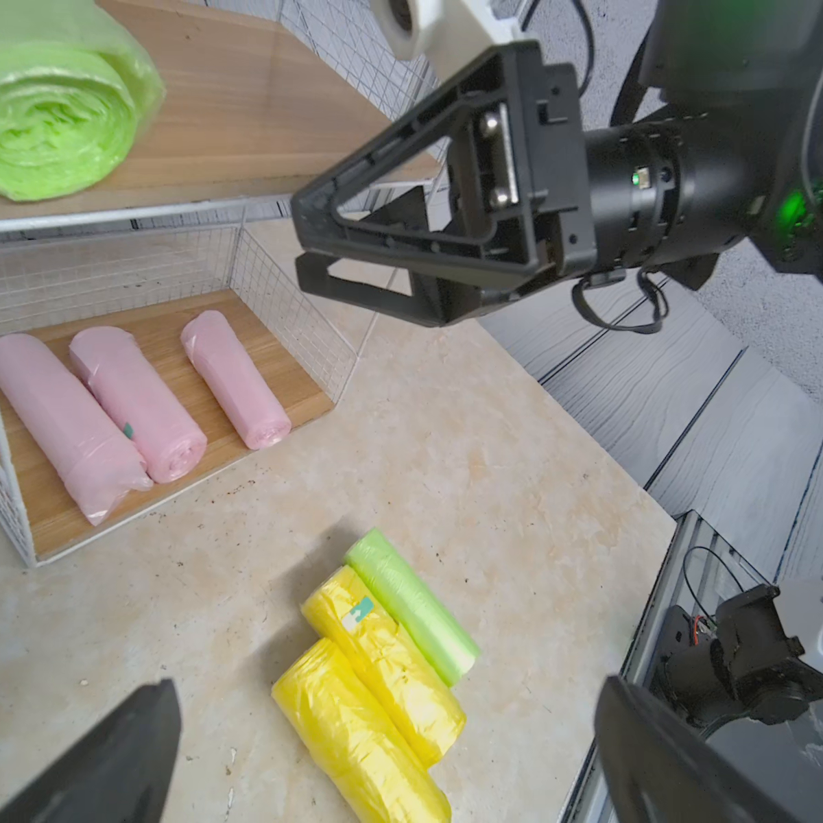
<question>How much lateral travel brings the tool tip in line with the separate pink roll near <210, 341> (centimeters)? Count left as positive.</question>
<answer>14.9</answer>
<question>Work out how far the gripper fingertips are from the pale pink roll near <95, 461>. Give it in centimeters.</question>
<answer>28.7</answer>
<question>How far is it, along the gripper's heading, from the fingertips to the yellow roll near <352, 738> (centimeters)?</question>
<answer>11.6</answer>
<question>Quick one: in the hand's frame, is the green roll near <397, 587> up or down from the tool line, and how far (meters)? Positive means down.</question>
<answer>0.176</answer>
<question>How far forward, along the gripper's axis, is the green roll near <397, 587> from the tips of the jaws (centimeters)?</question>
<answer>21.2</answer>
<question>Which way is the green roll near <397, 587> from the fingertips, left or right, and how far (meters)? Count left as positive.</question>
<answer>-0.018</answer>
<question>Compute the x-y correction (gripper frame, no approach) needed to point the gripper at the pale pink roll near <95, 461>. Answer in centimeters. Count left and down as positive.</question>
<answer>[18.8, 6.6]</answer>
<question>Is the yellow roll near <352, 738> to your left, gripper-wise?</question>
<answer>Yes</answer>
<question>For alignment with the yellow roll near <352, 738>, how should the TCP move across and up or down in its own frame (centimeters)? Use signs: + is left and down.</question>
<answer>[1.5, 20.1]</answer>
